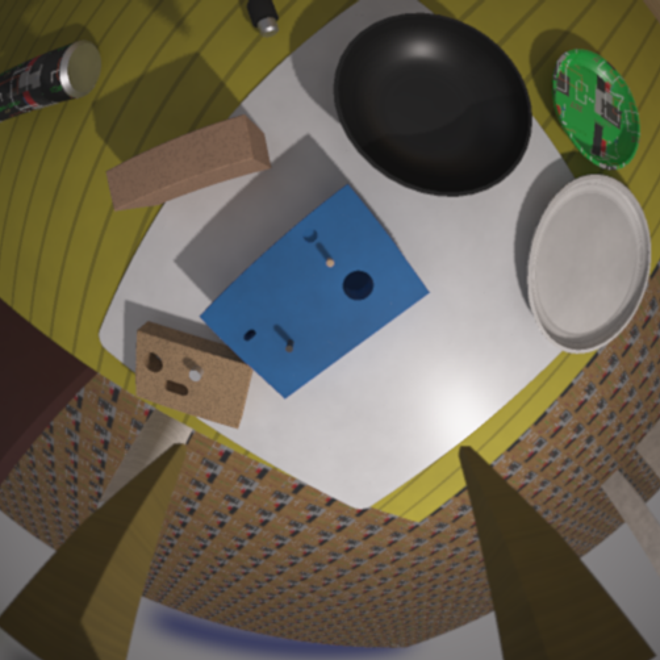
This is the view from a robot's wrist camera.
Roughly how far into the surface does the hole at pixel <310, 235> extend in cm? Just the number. 0.3
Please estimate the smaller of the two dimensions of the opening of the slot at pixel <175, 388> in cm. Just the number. 1.3
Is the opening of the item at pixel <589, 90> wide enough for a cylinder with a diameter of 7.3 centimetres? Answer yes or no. yes
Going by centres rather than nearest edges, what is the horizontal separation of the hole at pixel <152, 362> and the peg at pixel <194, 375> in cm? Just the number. 4.4
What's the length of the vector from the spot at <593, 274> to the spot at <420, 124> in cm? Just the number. 21.8
